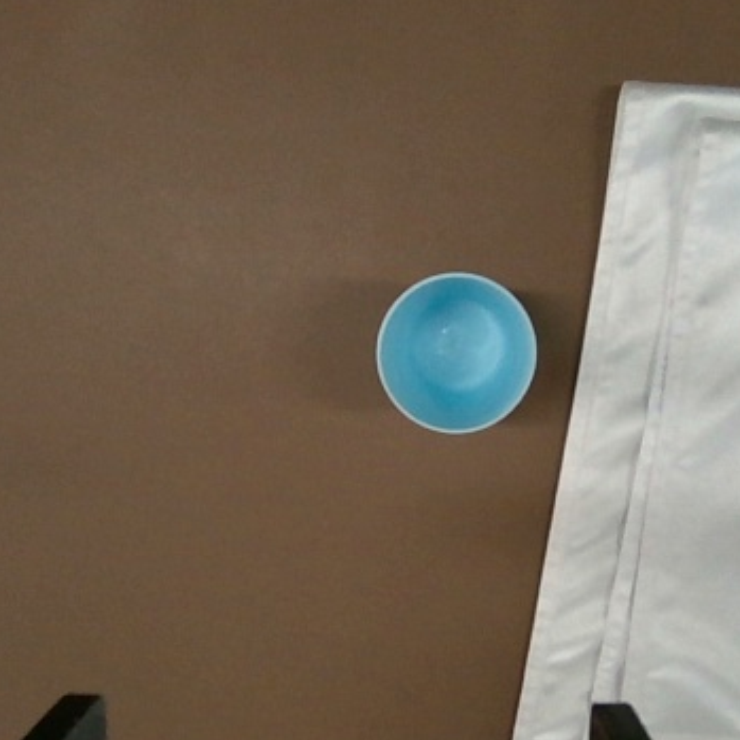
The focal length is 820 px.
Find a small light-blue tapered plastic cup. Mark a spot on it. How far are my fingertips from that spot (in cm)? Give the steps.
Where the fingertips would meet: at (349, 739), depth ≈ 16.4 cm
Small light-blue tapered plastic cup: at (459, 336), depth ≈ 47.1 cm
Ahead = object depth − fingertip depth = 47.1 − 16.4 = 30.7 cm
Right of the fingertips ≈ 4.3 cm
Down from the fingertips ≈ -11.5 cm
Total distance = √(ahead² + right² + down²) = √(30.7² + 4.3² + (-11.5)²) = 33.1 cm
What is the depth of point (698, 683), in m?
0.489
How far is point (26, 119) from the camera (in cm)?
47.6
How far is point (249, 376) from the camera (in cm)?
48.8
